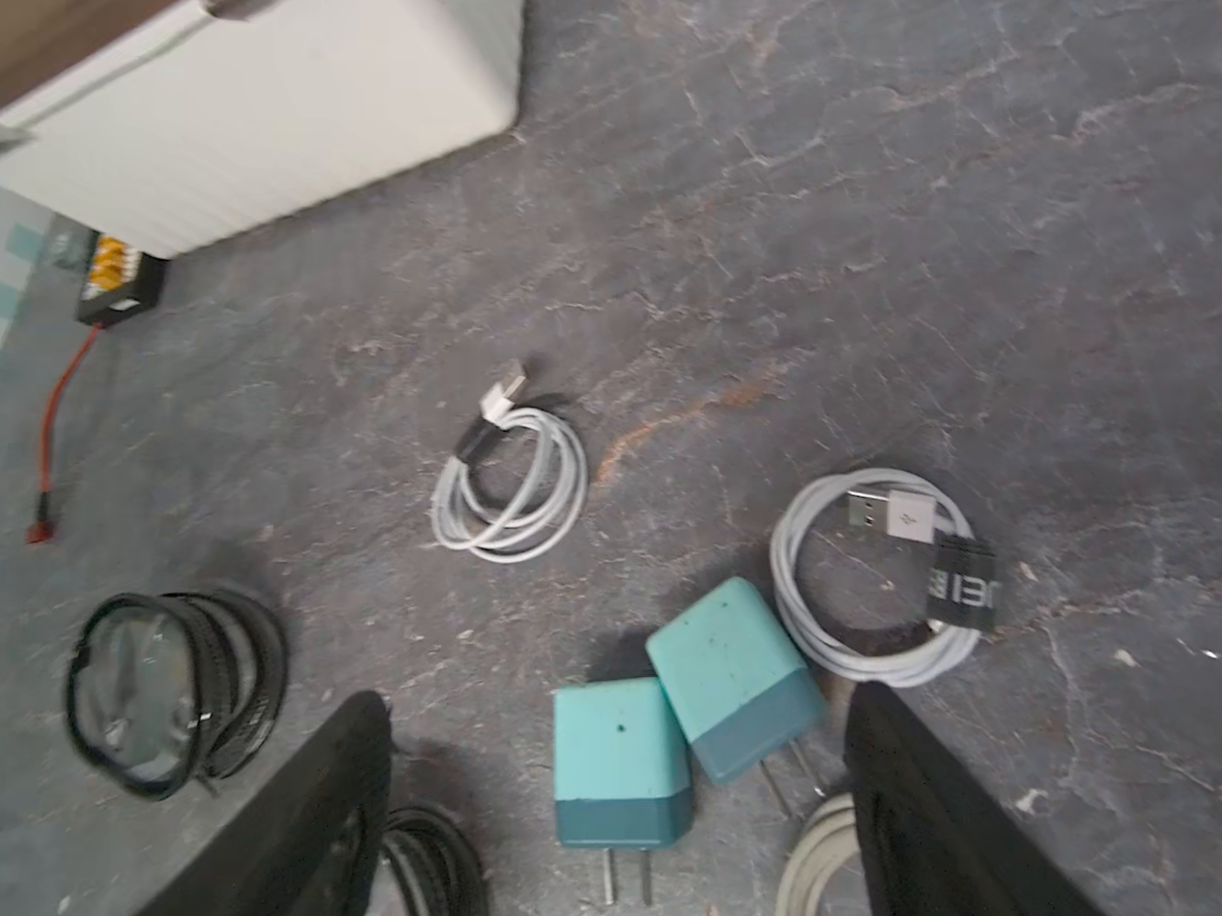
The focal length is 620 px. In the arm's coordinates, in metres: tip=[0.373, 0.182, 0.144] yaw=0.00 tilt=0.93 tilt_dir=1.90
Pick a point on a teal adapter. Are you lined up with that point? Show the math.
Teal adapter: pixel (731, 671)
Where the gripper would land, going straight down: (754, 708)
Offset right in the picture ~ -0.006 m
Offset up in the picture ~ 0.010 m
Picture right, in the arm's axes = (cos(yaw), sin(yaw)) = (cos(0.00), sin(0.00)) = (1.000, 0.000)
Picture up, in the arm's axes = (-sin(yaw), cos(yaw)) = (0.000, 1.000)
Move = offset right * picture right + offset up * picture up = -0.006 * (1.000, 0.000) + 0.010 * (0.000, 1.000) = (-0.006, 0.010) m
Goal = tip + move = (0.373, 0.182) + (-0.006, 0.010) = (0.367, 0.192) m
Distance to move = sqrt((-0.006)**2 + 0.010**2) = 0.012 m
Lined up (within 0.02 m)? 0.012 < 0.02, so yes
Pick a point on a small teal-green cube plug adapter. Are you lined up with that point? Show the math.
Small teal-green cube plug adapter: pixel (621, 770)
Where the gripper would land, going straight down: (754, 708)
Offset right in the picture ~ -0.045 m
Offset up in the picture ~ -0.018 m
Picture right, in the arm's axes = (cos(yaw), sin(yaw)) = (cos(0.00), sin(0.00)) = (1.000, 0.000)
Picture up, in the arm's axes = (-sin(yaw), cos(yaw)) = (0.000, 1.000)
Move = offset right * picture right + offset up * picture up = -0.045 * (1.000, 0.000) + (-0.018) * (0.000, 1.000) = (-0.045, -0.018) m
Goal = tip + move = (0.373, 0.182) + (-0.045, -0.018) = (0.328, 0.164) m
Distance to move = sqrt((-0.045)**2 + (-0.018)**2) = 0.048 m
Lined up (within 0.02 m)? 0.048 >= 0.02, so no
